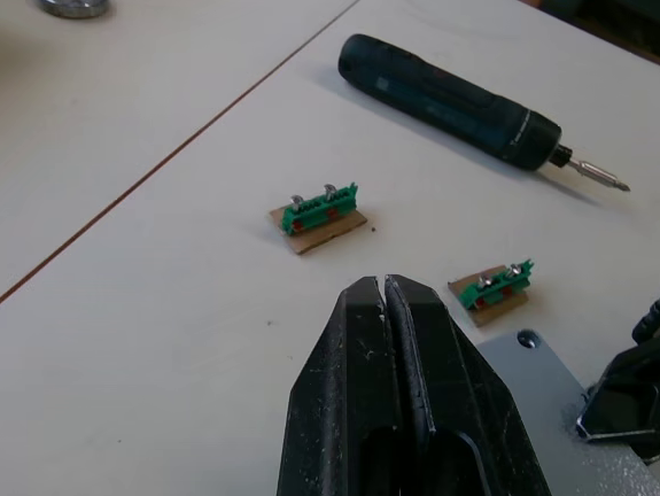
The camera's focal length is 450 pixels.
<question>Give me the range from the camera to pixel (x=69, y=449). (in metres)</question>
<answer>0.153</answer>
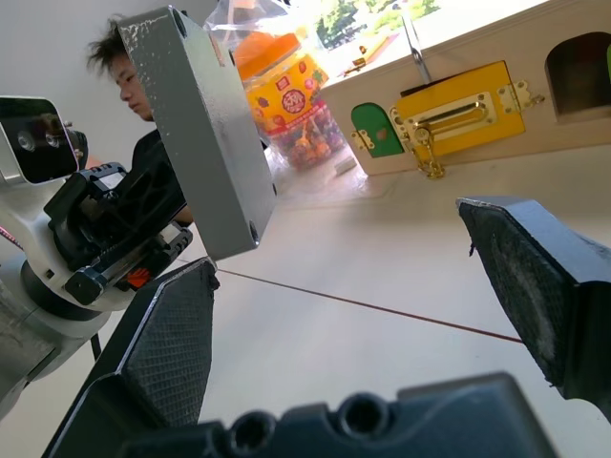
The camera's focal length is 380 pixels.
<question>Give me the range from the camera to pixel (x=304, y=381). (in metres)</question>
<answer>0.266</answer>
